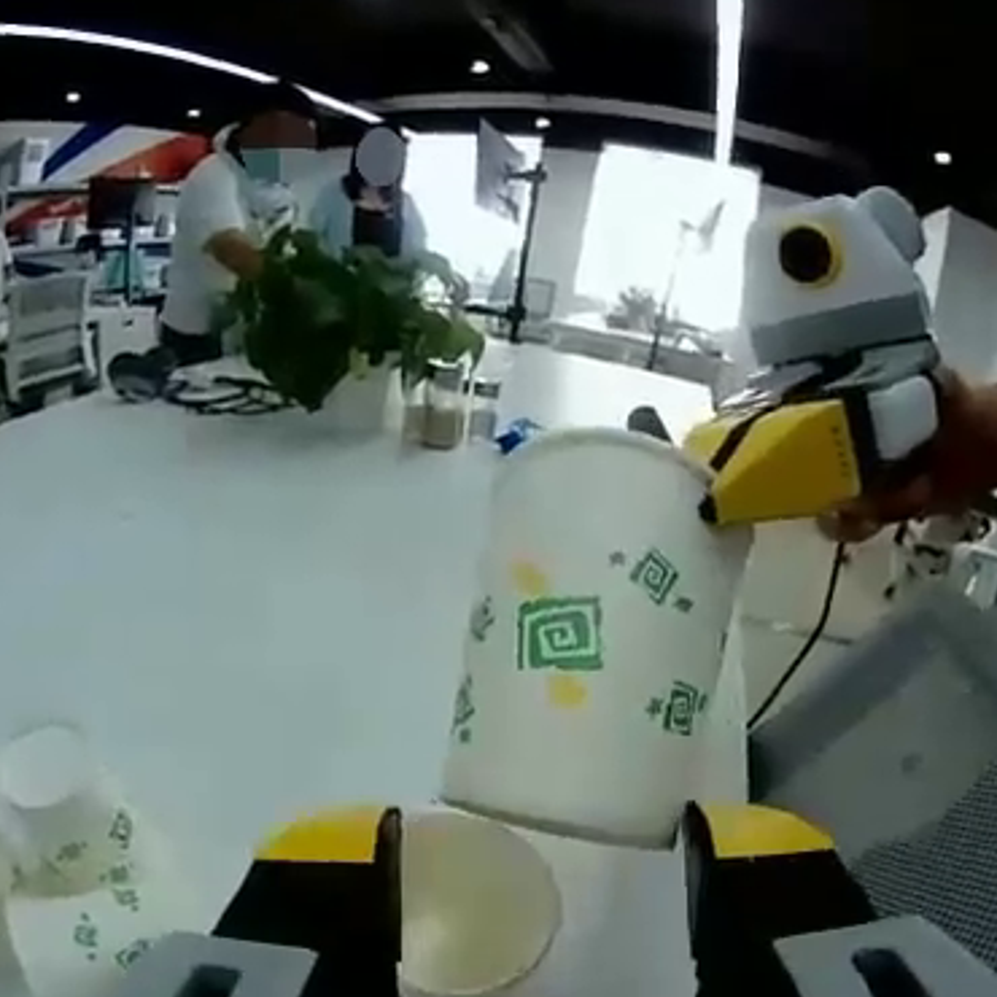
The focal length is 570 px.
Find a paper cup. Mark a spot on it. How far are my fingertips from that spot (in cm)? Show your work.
Where the fingertips would meet: pixel (526, 759), depth: about 12.4 cm
Paper cup: pixel (610, 583), depth: about 11.5 cm
Ahead = object depth - fingertip depth = 11.5 - 12.4 = -0.9 cm
Right of the fingertips: about 1.7 cm
Down from the fingertips: about -4.2 cm
Distance = sqrt(ahead^2 + right^2 + down^2) = sqrt((-0.9)^2 + 1.7^2 + (-4.2)^2) = 4.6 cm
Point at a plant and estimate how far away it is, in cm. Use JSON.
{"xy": [322, 313], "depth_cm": 63.8}
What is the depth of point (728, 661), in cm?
45.4
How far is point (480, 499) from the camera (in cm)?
67.3
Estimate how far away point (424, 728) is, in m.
0.34
